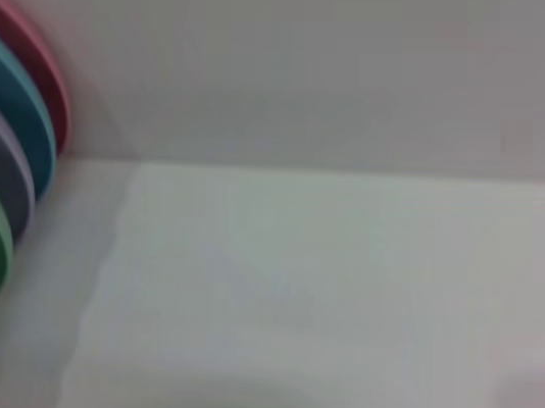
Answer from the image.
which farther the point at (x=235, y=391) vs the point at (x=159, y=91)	the point at (x=159, y=91)
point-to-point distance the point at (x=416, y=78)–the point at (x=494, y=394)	7.1 inches
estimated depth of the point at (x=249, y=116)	16.2 inches
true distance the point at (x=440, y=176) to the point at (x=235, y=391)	7.6 inches
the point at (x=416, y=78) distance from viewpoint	14.3 inches
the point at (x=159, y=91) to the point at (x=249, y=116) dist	2.4 inches
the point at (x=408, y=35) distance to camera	13.6 inches
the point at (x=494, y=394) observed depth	12.2 inches
